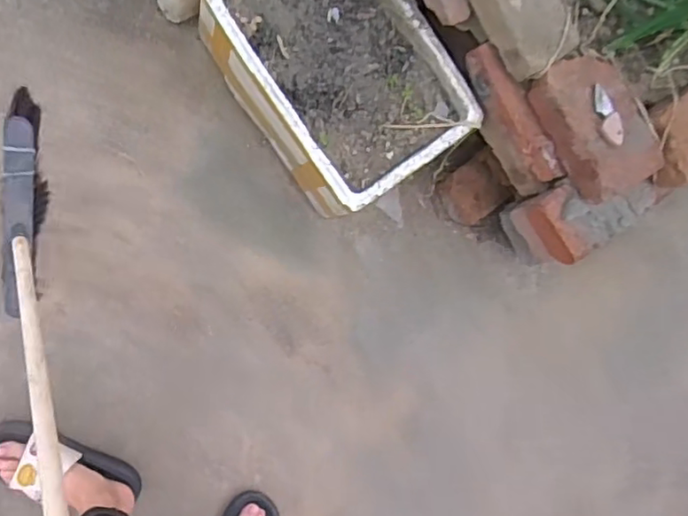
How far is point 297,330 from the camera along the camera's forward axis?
1093 mm

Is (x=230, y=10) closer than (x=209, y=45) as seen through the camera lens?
Yes

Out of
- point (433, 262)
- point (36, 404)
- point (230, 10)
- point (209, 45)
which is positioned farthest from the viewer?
point (433, 262)

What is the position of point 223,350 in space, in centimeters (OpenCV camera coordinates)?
(-21.2, 16.2, 105.6)

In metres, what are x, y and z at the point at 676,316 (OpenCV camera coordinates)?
(0.617, 0.112, 1.287)

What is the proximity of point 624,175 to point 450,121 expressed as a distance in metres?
0.25

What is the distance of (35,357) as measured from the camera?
59.0cm

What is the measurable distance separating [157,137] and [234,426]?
51.4cm

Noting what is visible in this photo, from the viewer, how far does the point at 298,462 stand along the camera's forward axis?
1101mm

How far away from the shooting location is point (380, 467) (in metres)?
1.15

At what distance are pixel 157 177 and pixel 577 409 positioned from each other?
2.920ft

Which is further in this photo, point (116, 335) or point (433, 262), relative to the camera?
point (433, 262)

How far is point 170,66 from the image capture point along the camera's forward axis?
40.06 inches

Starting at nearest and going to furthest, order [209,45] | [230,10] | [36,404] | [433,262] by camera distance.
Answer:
[36,404] < [230,10] < [209,45] < [433,262]

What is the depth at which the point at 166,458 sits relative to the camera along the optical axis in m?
1.01

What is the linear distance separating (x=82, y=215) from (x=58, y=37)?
303 millimetres

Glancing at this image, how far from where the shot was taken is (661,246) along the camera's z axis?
1.27 metres

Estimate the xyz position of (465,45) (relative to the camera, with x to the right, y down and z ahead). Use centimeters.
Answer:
(17.7, -32.3, 98.6)

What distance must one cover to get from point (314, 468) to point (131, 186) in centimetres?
59.2

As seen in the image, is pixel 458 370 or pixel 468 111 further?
pixel 458 370

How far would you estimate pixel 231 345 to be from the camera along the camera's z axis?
41.70 inches

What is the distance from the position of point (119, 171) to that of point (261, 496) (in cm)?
60.6

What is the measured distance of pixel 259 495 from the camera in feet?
3.47
